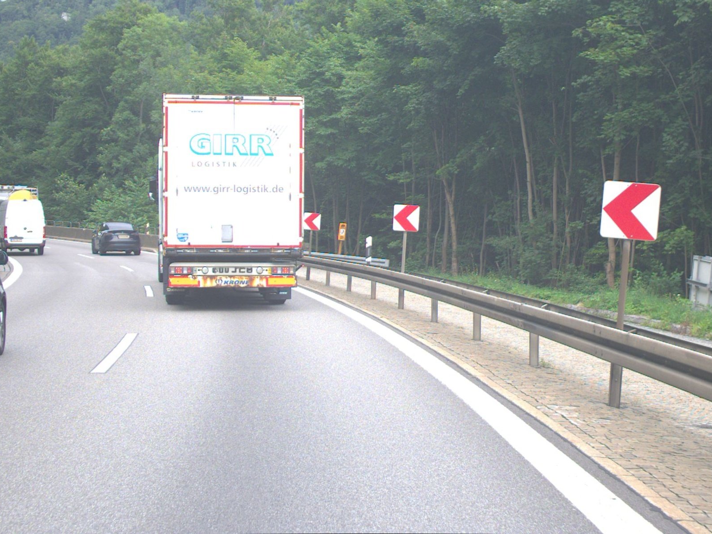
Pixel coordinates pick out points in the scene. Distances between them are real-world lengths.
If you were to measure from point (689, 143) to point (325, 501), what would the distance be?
3514cm

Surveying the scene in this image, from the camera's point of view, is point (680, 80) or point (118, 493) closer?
point (118, 493)

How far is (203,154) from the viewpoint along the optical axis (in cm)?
2679

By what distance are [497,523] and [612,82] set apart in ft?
145

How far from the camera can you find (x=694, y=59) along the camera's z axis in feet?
150

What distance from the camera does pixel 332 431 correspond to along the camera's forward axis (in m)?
11.8

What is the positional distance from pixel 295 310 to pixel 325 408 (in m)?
15.3

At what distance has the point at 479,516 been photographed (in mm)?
8342

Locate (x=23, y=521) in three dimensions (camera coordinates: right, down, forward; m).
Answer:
(-1.77, 1.34, 8.10)

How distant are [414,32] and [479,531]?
184ft

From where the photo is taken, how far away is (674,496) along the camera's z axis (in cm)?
910

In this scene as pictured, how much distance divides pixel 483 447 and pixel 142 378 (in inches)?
231

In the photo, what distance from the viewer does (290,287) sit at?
27293mm

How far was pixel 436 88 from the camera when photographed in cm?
6033

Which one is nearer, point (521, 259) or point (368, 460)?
point (368, 460)

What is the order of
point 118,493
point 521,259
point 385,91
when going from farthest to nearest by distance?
point 385,91 > point 521,259 > point 118,493

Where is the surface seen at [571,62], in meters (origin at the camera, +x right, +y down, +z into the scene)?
(7.27, -6.86, 51.47)

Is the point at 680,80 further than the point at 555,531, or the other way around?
the point at 680,80

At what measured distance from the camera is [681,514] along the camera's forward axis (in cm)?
839

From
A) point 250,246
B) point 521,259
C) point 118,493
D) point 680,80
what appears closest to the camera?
point 118,493

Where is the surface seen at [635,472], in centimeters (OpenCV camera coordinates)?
(181, 132, 985)

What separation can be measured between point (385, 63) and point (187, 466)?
6658cm

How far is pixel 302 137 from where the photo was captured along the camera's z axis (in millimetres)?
26999
